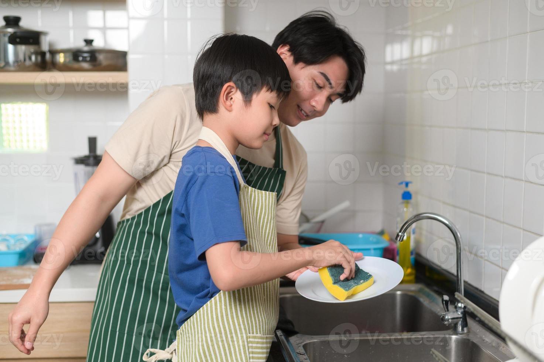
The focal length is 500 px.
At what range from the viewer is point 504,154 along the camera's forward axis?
1.26m

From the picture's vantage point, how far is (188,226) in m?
0.94

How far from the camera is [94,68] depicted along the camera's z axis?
1.87 m

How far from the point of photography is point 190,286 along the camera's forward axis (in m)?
0.99

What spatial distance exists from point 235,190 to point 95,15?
1.51 meters

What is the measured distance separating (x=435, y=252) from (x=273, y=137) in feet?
2.34

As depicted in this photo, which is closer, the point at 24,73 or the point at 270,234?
the point at 270,234

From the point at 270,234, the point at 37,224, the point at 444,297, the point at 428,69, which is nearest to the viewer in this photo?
the point at 270,234

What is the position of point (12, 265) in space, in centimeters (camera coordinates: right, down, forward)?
(-94, 30, 182)

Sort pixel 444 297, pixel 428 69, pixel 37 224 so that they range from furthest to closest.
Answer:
pixel 37 224 > pixel 428 69 > pixel 444 297

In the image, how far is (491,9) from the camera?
130 centimetres

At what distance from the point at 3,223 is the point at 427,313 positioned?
1.70 meters

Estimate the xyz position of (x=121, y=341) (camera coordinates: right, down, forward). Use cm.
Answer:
(-33, 35, 110)

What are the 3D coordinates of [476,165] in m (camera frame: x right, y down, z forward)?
(0.56, -0.04, 1.39)

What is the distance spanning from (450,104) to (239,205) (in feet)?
3.10

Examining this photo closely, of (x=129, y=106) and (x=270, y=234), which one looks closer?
(x=270, y=234)

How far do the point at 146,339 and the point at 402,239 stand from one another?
0.67 m

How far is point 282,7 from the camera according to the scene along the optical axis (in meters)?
2.07

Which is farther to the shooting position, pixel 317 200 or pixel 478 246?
pixel 317 200

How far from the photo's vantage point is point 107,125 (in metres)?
2.11

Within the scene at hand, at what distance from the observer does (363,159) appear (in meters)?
2.19

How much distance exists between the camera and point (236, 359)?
3.14ft

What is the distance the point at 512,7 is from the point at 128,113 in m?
1.49
